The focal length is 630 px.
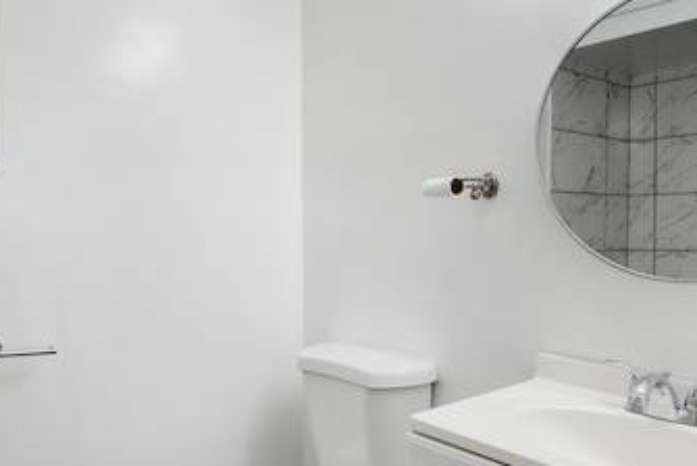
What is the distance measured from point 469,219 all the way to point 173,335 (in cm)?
95

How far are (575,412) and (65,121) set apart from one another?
1.45 m

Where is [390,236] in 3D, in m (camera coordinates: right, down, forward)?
(0.12, 0.01, 1.94)

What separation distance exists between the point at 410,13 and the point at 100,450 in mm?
1564

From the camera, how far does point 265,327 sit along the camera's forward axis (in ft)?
7.00

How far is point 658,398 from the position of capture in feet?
4.52

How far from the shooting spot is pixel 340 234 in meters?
2.09

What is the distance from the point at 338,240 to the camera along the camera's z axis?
2.10m

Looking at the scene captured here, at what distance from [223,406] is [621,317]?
1.20 metres

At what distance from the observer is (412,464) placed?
1.31 m

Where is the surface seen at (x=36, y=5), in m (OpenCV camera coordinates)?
(-0.85, -0.62, 1.58)

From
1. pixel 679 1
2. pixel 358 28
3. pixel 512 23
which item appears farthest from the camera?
pixel 358 28

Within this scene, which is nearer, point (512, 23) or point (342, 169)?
point (512, 23)

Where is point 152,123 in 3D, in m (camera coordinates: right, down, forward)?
(-0.60, -0.33, 1.83)

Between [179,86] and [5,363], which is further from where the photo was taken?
[179,86]

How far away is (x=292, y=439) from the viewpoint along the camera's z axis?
2.22 meters

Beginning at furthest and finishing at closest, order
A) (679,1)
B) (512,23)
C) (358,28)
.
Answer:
(358,28), (512,23), (679,1)

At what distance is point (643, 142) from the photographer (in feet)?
4.84

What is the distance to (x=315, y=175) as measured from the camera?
7.17 ft

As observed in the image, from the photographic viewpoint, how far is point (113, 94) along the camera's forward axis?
5.72ft

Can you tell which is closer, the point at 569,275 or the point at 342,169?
the point at 569,275

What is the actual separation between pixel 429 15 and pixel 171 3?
2.57 feet

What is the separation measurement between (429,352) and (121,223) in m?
0.96
